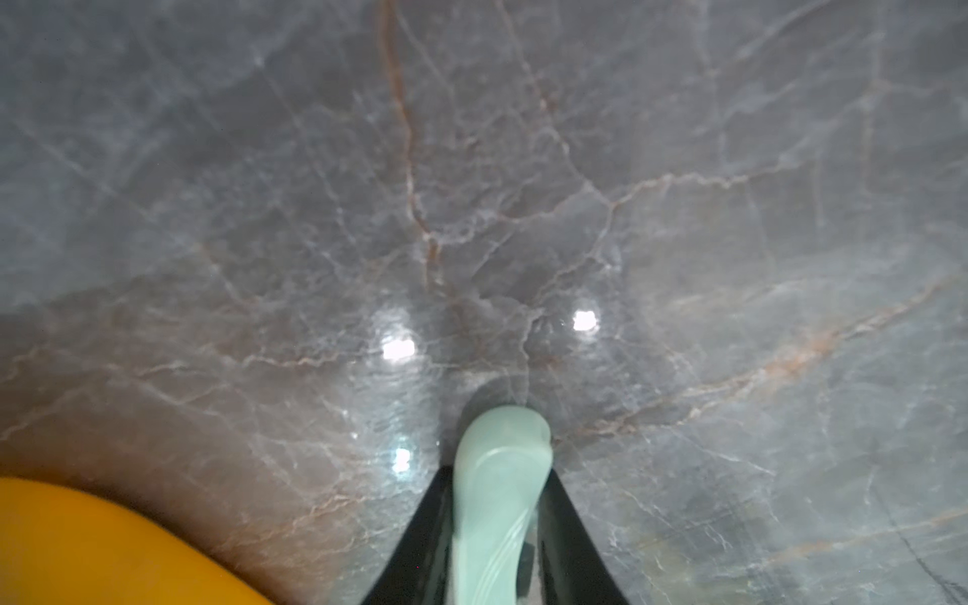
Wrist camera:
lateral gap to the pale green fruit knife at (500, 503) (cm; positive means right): +0.2
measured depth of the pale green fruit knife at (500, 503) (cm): 8.5
